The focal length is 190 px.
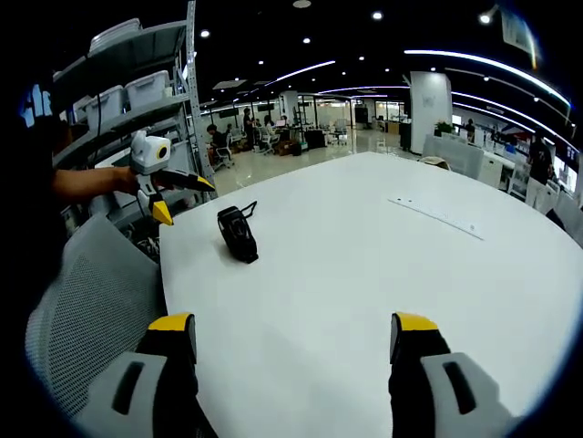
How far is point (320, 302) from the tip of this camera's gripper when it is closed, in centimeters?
13.8

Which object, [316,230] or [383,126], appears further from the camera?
[383,126]

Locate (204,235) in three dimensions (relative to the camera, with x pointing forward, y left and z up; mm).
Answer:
(437, 220, -24)

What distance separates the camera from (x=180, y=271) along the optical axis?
33.2 cm

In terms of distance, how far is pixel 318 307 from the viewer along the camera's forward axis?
0.803 feet

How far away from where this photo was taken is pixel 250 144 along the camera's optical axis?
17.621ft

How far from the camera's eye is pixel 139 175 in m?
0.269

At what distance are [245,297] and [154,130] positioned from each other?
87.09 inches

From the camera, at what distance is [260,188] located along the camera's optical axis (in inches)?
26.38

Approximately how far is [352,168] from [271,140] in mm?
4699

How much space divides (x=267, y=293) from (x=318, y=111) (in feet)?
21.308

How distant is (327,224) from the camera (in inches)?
16.64

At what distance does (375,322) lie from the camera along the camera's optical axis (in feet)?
0.691

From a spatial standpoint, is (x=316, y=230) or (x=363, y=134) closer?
(x=316, y=230)

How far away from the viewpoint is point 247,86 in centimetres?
481.3

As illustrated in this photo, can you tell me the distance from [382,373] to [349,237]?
26.4 centimetres

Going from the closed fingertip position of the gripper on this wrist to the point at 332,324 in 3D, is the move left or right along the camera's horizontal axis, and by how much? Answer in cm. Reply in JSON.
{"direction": "right", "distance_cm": 4.6}

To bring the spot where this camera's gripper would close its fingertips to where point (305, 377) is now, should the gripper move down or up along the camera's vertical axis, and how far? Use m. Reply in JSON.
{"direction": "down", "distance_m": 0.103}

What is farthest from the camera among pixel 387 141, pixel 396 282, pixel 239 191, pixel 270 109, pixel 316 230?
pixel 270 109

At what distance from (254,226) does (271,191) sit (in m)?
0.223

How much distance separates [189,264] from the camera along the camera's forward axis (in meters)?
0.351

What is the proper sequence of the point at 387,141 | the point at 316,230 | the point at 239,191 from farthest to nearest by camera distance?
the point at 387,141 → the point at 239,191 → the point at 316,230

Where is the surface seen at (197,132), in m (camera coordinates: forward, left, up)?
(0.865, 0.527, 0.507)

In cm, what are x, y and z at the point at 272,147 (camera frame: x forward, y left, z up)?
(489.3, 57.5, 212.6)

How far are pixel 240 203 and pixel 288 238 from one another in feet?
0.858

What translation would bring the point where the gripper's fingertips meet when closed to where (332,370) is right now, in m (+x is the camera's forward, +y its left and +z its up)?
(0.041, -0.039, -0.097)

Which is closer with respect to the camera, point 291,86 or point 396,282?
point 396,282
